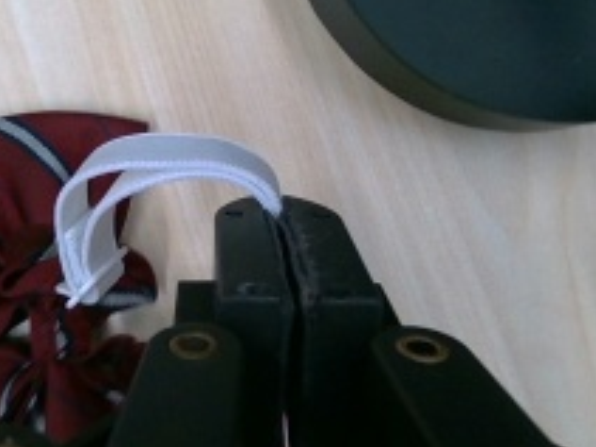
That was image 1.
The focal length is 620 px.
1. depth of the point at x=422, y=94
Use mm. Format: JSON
{"estimate_mm": 182}
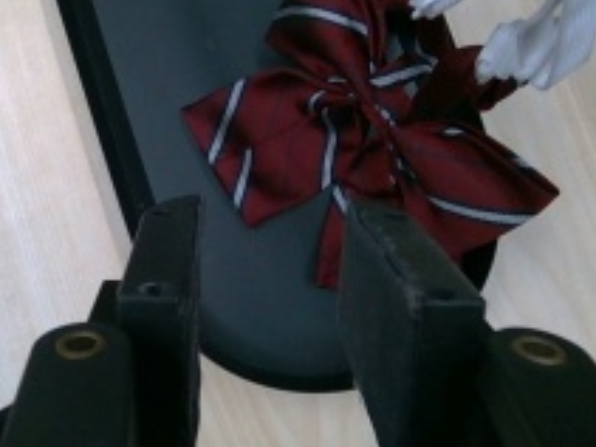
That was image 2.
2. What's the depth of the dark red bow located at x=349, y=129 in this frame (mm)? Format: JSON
{"estimate_mm": 274}
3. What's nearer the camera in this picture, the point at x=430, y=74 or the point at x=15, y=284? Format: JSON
{"estimate": "point at x=430, y=74"}
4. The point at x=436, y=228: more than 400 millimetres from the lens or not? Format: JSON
{"estimate": false}
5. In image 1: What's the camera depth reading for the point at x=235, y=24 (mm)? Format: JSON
{"estimate_mm": 192}
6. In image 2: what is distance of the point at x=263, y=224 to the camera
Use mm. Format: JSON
{"estimate_mm": 285}
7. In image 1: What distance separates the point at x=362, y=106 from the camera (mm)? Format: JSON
{"estimate_mm": 199}
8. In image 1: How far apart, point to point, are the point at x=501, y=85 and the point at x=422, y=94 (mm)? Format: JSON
{"estimate_mm": 36}
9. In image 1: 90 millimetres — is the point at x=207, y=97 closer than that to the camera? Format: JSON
{"estimate": false}
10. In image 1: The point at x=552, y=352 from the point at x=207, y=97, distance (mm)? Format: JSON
{"estimate_mm": 139}
